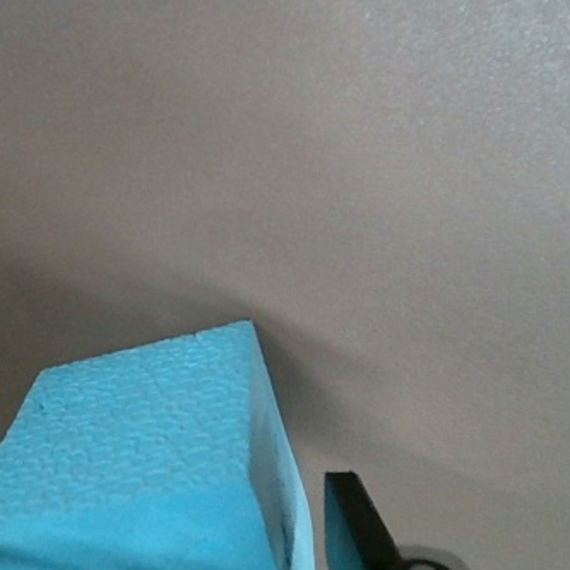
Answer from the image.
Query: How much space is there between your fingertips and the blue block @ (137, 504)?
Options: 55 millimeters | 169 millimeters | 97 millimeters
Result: 55 millimeters
